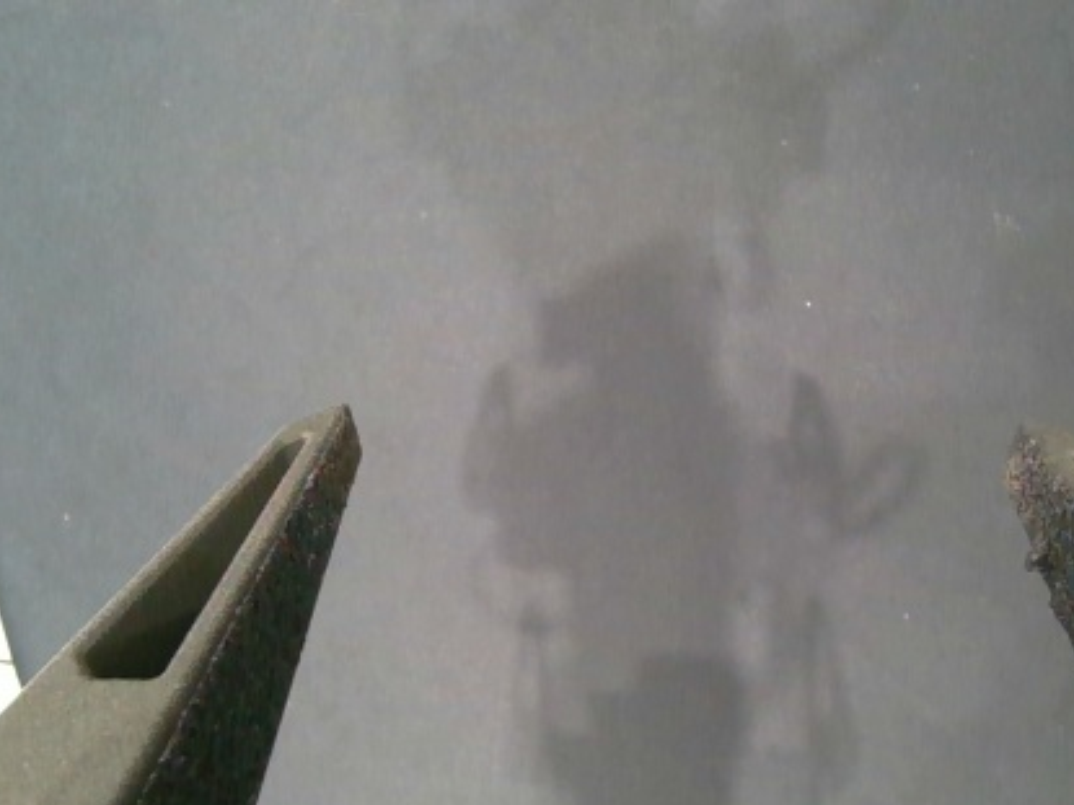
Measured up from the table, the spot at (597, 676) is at 0 cm.
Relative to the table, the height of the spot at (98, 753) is 24 cm.
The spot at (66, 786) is 24 cm above the table.
